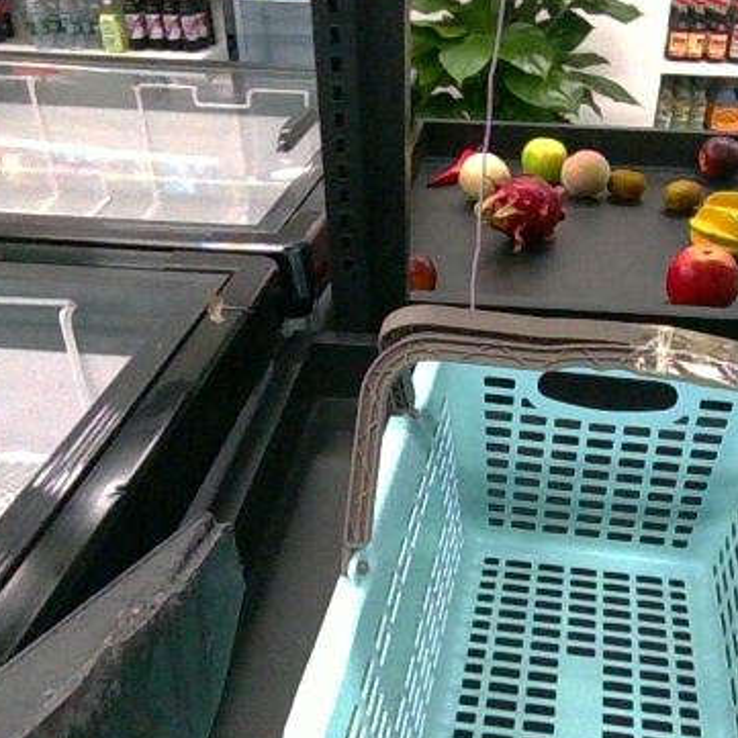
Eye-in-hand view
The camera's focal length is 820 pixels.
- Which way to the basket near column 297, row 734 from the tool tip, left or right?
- That's left.
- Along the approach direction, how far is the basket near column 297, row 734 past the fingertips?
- The basket near column 297, row 734: 6.1 inches.
